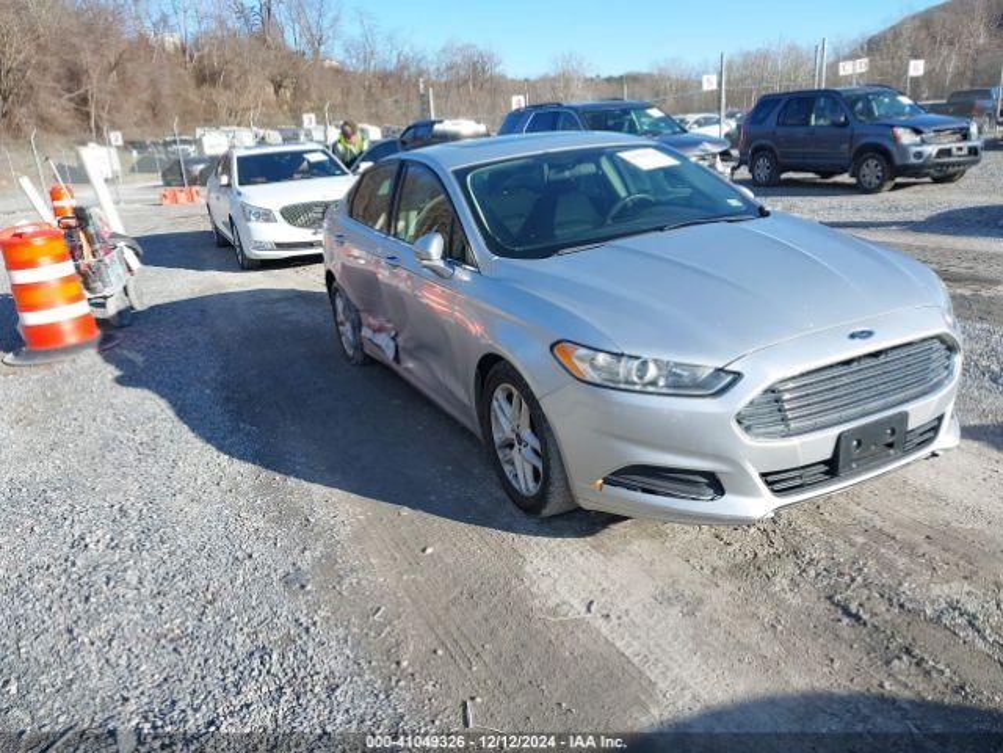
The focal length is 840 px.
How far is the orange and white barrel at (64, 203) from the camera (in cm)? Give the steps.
Edges: (57, 183), (57, 219)
Actual size ≈ 36.4 cm
Size in pixels = 219 − 183 = 36 px
Distance = focal length × actual size ÷ size in pixels = 840 × 36.4 ÷ 36 = 849.3 cm
